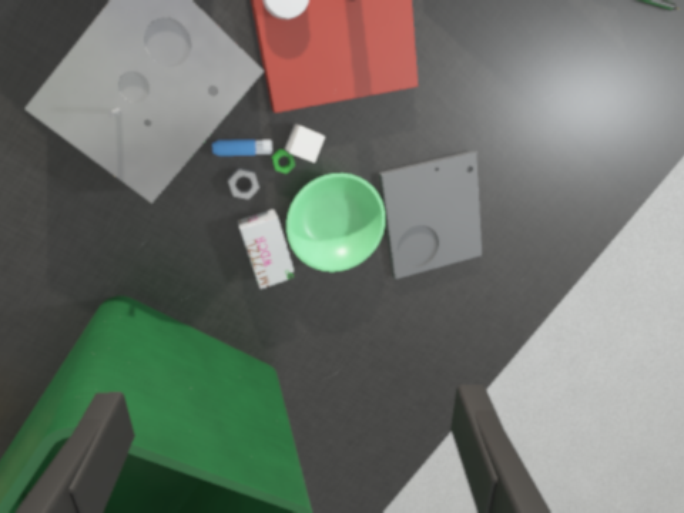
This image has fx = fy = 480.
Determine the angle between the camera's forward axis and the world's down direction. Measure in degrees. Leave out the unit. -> 26
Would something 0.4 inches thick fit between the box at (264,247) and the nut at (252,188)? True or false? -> true
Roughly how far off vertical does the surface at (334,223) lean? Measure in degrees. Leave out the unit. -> 90
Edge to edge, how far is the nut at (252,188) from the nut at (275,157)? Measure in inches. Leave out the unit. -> 0.8
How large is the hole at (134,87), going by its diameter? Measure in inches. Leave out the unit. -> 0.9
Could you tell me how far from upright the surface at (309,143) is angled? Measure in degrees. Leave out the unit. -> 90
